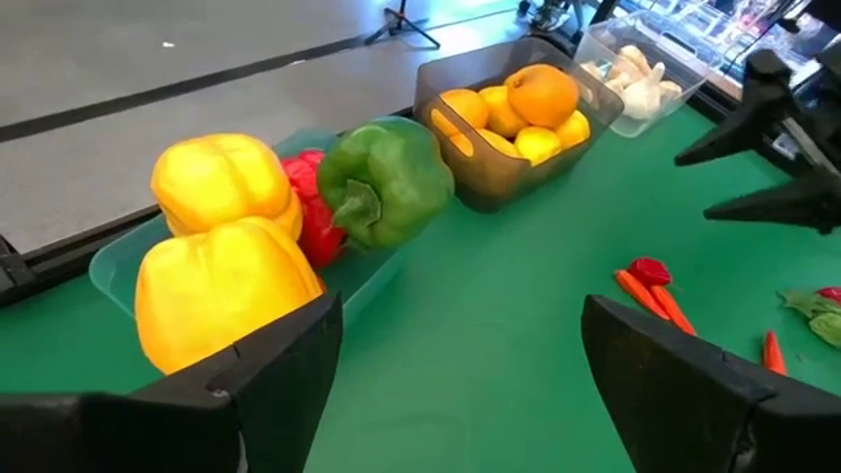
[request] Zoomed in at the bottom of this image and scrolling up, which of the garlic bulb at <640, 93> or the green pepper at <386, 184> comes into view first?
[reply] the green pepper
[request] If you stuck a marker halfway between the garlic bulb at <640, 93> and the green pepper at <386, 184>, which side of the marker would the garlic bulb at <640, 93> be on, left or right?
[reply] right
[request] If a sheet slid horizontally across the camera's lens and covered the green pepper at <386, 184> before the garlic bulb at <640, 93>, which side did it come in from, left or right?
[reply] left
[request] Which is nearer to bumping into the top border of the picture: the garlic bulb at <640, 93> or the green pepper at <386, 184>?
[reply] the garlic bulb
